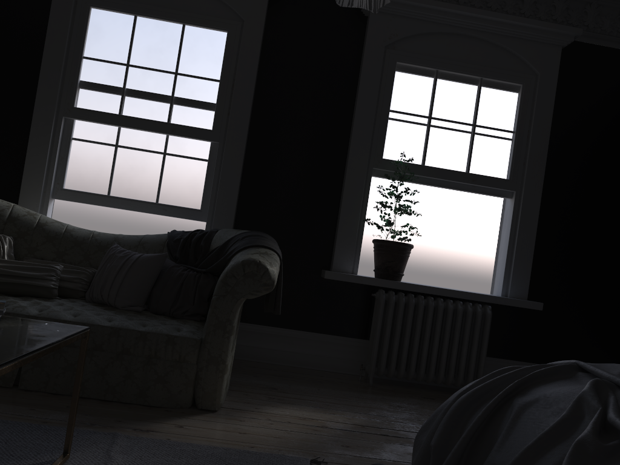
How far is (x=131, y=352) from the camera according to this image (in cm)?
319

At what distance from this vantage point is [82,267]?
3989 millimetres

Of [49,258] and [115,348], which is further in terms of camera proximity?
[49,258]

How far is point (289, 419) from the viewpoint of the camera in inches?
130

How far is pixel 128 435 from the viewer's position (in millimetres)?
2648

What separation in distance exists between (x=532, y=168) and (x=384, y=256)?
1.66 metres

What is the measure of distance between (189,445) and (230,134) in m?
2.91

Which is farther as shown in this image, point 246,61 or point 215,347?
point 246,61

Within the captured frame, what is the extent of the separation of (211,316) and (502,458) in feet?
5.98

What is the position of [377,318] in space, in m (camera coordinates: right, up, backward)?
(0.58, -0.65, -4.62)

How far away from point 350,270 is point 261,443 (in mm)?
2269

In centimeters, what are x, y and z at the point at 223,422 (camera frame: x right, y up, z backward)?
(-49, -102, -304)

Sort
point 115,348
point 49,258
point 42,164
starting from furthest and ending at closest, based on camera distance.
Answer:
point 42,164
point 49,258
point 115,348

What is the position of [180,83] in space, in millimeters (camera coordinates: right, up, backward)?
(-1156, 1431, -4801)

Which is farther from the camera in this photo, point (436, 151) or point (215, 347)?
point (436, 151)

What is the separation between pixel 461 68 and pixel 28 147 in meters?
3.93

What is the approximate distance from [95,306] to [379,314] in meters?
2.27

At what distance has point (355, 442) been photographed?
9.99ft

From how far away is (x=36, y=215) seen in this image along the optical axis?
13.8 ft

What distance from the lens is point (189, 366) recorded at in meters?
3.22

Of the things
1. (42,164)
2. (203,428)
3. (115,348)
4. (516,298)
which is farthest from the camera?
(516,298)

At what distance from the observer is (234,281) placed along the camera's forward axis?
10.6 ft

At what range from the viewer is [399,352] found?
15.7 feet
